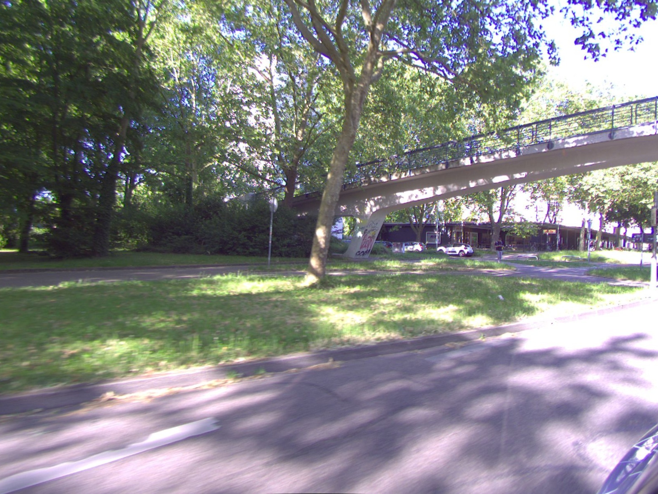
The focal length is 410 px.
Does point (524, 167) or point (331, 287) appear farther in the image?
point (524, 167)

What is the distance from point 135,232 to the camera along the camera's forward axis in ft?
88.9

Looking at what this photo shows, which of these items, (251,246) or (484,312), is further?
(251,246)

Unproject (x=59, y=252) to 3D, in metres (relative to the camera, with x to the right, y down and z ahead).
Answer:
(-10.76, 0.23, 15.99)

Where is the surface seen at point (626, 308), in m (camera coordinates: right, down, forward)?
(7.22, 1.45, 10.14)

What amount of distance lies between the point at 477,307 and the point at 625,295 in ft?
18.0

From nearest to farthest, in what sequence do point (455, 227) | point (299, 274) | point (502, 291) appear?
point (502, 291) → point (299, 274) → point (455, 227)

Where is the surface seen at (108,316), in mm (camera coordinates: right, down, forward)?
(-3688, 1114, 6737)

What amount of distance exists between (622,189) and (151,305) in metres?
53.4

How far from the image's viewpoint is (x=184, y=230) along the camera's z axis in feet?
87.2

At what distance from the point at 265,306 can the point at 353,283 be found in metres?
4.34

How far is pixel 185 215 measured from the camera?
2662 cm

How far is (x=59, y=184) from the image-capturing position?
16588 mm

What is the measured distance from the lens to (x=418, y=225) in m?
55.3

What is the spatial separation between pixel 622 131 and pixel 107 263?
63.8 feet

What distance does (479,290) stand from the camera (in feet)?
35.8

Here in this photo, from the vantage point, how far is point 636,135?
15.8 meters

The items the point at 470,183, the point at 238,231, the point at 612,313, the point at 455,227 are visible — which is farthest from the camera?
the point at 455,227

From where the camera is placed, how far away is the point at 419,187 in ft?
74.0

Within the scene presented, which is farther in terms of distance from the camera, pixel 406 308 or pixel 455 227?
pixel 455 227

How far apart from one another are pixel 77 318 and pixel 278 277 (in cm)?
656

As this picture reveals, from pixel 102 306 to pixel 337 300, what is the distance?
4.62m

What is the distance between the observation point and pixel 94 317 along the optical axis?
21.3 feet
